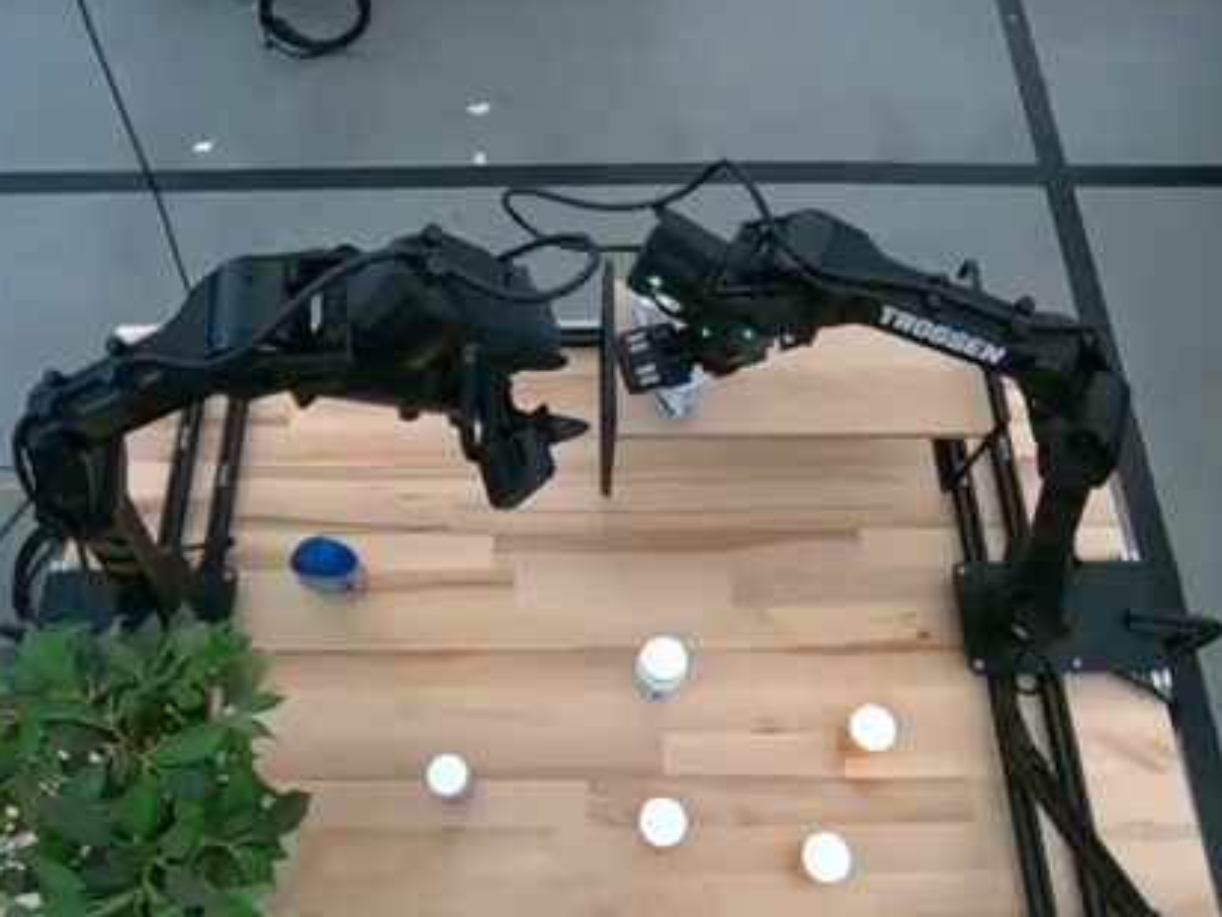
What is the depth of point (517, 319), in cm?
59.6
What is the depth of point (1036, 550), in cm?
87.1
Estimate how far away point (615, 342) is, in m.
0.827
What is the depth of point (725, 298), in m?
0.707
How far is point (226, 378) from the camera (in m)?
0.536
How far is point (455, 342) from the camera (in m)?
0.616
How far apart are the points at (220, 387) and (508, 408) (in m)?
0.184
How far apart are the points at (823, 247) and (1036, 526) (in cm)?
35.3
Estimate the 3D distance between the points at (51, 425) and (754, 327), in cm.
49.9
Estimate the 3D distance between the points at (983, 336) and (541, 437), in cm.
31.8
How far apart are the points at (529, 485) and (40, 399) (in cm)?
32.5
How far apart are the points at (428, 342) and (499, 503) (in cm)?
13.1
